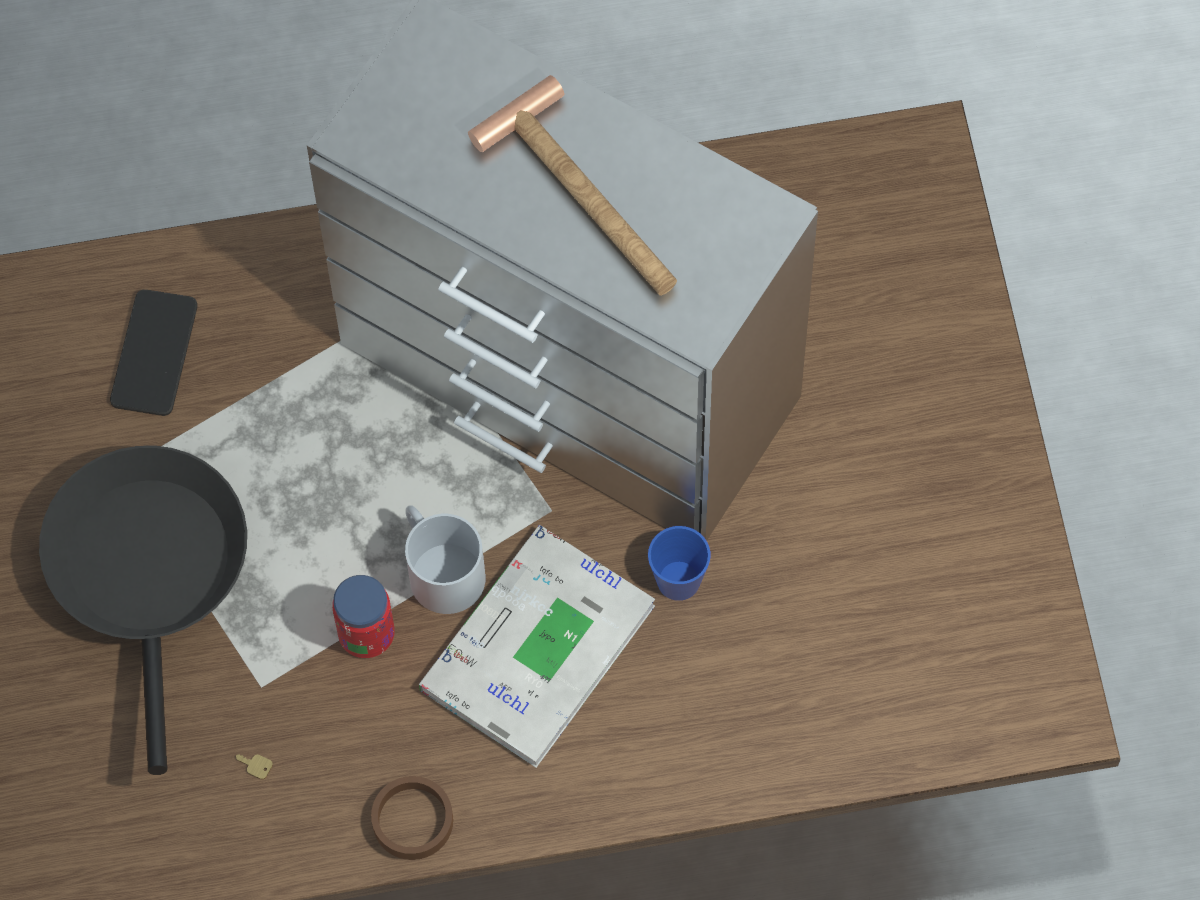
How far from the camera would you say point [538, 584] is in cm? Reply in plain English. Point [538, 584] has a depth from the camera of 437 centimetres.
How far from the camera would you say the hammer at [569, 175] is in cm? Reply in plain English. The hammer at [569, 175] has a depth from the camera of 403 centimetres.
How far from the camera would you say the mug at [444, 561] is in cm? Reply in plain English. The mug at [444, 561] has a depth from the camera of 441 centimetres.
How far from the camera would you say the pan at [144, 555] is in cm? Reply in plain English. The pan at [144, 555] has a depth from the camera of 441 centimetres.
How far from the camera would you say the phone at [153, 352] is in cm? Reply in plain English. The phone at [153, 352] has a depth from the camera of 451 centimetres.
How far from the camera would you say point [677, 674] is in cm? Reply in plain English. Point [677, 674] has a depth from the camera of 435 centimetres.
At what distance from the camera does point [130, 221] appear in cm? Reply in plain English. The distance from the camera to point [130, 221] is 536 centimetres.
